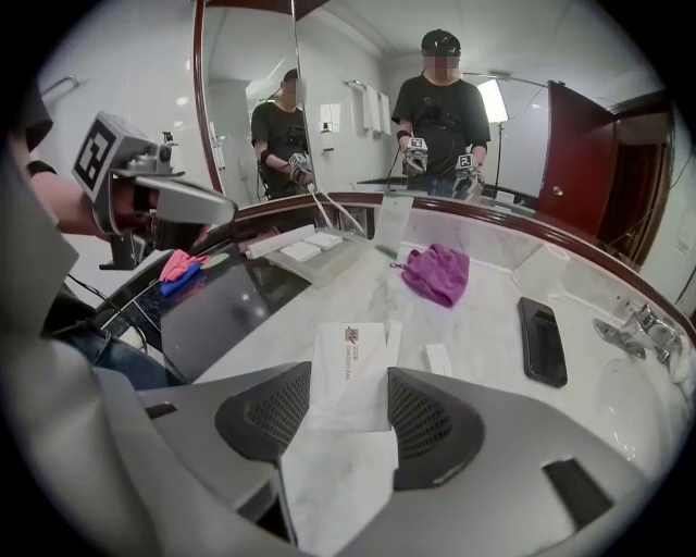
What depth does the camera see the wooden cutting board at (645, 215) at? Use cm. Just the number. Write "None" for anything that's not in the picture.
None

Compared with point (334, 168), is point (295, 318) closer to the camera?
yes

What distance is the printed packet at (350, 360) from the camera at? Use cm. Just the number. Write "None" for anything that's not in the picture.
10.8

